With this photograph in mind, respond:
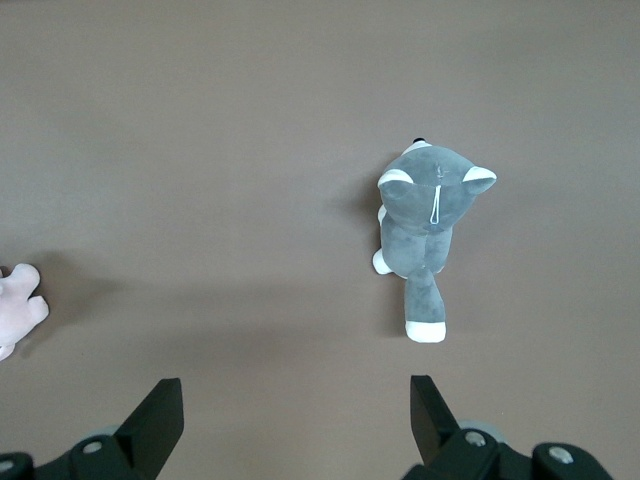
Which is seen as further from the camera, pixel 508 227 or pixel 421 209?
pixel 508 227

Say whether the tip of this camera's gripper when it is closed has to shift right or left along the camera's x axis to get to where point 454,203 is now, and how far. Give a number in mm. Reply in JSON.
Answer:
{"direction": "right", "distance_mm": 169}

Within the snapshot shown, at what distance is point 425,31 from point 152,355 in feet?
2.194

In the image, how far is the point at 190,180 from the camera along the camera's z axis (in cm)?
60.4

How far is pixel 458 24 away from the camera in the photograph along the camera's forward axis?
0.601 metres

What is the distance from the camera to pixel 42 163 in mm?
599

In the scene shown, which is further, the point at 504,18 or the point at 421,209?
the point at 504,18

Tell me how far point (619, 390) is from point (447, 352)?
291 millimetres

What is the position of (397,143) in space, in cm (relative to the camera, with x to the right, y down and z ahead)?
(11.8, -15.4, 60.6)

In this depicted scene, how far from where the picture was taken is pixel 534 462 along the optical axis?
9.7cm

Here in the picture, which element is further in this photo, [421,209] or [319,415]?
[319,415]

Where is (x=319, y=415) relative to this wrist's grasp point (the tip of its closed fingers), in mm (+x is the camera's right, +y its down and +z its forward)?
(6, 221, 458)

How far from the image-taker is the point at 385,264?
0.587 m

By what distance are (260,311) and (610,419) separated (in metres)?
0.597

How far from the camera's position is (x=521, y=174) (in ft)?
2.005

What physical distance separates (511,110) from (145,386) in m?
0.729

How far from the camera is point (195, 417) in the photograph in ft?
2.029

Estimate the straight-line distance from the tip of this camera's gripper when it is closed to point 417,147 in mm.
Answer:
415

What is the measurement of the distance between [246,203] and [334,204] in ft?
0.452

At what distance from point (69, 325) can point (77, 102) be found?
35.1cm

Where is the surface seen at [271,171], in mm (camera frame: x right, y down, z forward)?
(-80, -109, 605)

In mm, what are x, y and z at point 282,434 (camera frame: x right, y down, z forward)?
(-65, 312, 622)

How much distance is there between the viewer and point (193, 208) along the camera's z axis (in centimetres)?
60.5

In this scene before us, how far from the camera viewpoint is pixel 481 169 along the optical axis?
17.80 inches

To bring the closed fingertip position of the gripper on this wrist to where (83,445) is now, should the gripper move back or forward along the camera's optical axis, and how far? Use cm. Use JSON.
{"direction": "back", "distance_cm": 6.1}
